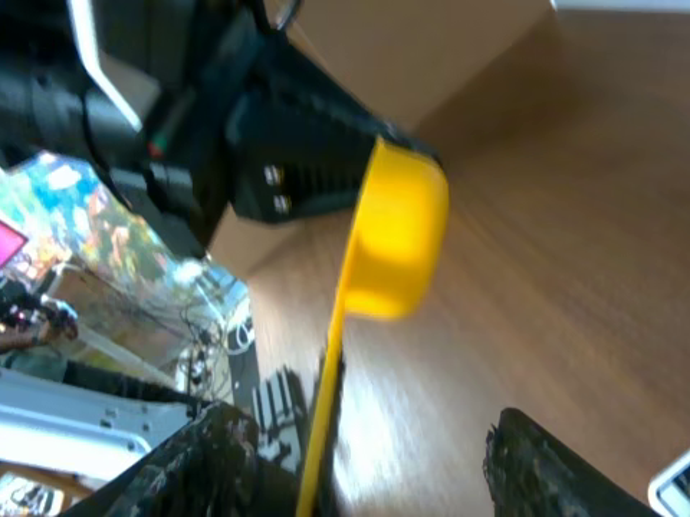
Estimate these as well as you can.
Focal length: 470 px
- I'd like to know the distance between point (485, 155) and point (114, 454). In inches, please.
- 23.8 inches.
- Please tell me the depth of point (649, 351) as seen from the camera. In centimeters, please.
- 37.6 centimeters.
